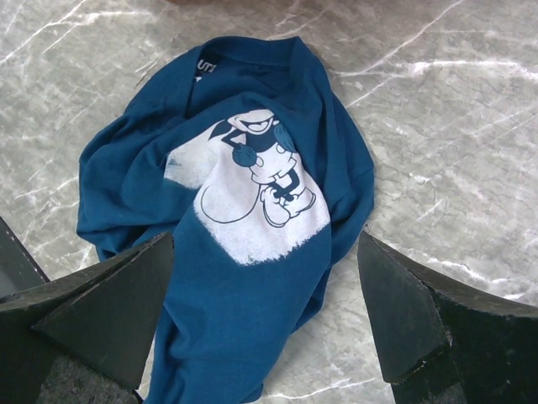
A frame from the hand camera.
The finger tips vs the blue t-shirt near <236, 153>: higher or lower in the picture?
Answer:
lower
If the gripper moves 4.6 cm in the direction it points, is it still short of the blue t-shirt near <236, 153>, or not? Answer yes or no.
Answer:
yes
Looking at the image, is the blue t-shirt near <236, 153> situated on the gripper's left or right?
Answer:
left
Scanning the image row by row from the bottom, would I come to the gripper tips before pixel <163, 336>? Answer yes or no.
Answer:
no
